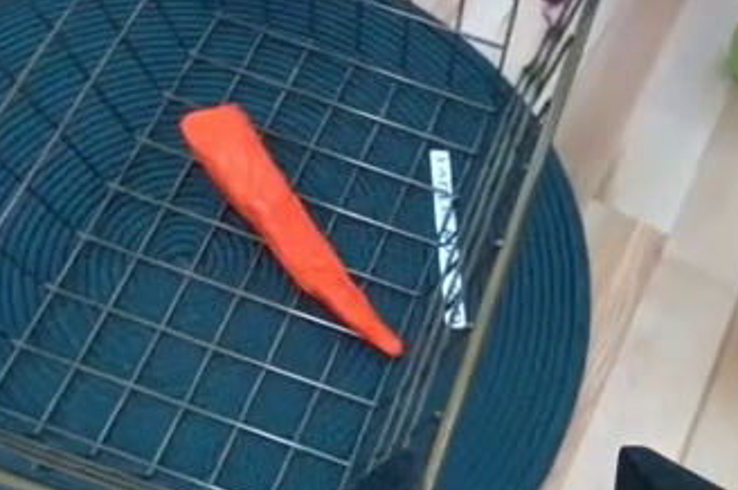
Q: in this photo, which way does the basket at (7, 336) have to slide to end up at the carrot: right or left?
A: Right.
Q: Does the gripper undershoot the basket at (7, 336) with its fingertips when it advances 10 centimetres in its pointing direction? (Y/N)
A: Y.
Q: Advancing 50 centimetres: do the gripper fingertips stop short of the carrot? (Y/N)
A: N.
